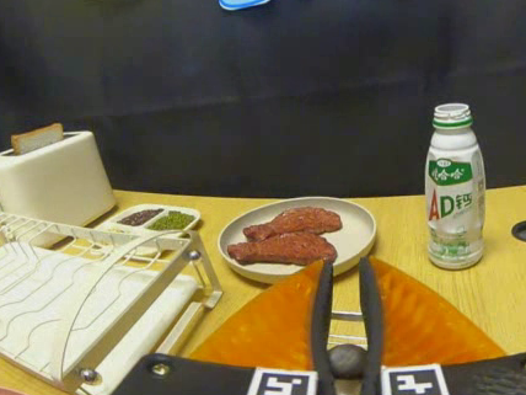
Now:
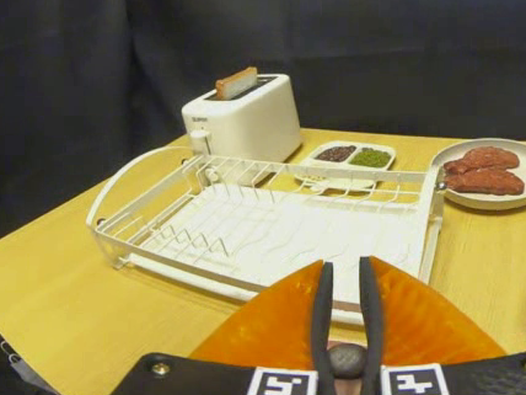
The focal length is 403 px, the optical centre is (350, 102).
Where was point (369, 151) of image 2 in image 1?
[174, 215]
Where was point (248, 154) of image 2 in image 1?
[37, 213]
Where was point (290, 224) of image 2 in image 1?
[57, 288]
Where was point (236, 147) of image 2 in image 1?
[22, 204]
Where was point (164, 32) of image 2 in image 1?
[6, 88]
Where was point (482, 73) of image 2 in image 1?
[300, 119]
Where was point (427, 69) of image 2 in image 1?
[239, 119]
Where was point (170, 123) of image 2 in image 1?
hidden
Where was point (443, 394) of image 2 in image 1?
on the gripper
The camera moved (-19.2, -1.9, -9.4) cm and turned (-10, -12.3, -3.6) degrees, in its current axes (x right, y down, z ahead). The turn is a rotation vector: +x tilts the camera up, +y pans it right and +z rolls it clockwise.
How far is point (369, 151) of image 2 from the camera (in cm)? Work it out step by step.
Same point in image 1: (174, 215)
Lens distortion: too large to triangulate
Depth ≈ 73.6 cm
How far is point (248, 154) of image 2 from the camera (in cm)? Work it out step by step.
Same point in image 1: (37, 213)
Lens distortion: too large to triangulate
Depth ≈ 64.1 cm
